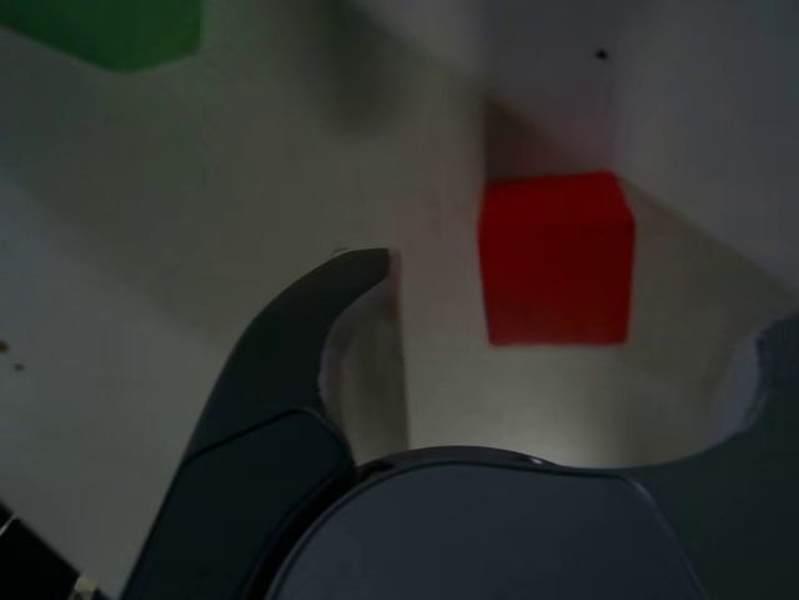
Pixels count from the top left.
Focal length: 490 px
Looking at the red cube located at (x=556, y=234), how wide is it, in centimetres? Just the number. 3.6
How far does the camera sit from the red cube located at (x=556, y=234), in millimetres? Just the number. 120
